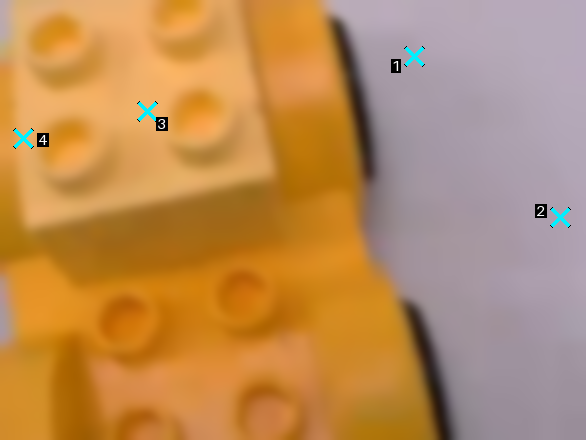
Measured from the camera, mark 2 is 0.14 m away.
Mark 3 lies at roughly 0.11 m from the camera.
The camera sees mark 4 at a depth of 0.11 m.
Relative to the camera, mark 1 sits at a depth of 0.16 m.
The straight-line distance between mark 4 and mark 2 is 0.08 m.
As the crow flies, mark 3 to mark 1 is 0.06 m.
